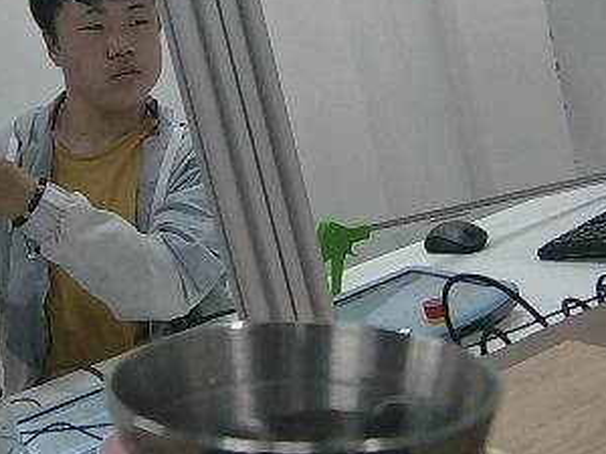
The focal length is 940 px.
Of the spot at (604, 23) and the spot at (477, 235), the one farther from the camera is the spot at (604, 23).
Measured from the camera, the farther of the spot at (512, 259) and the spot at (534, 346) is the spot at (512, 259).
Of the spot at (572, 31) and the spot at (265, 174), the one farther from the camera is the spot at (572, 31).
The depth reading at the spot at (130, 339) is 145 centimeters.
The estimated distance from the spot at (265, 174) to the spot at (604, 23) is 211 centimeters.
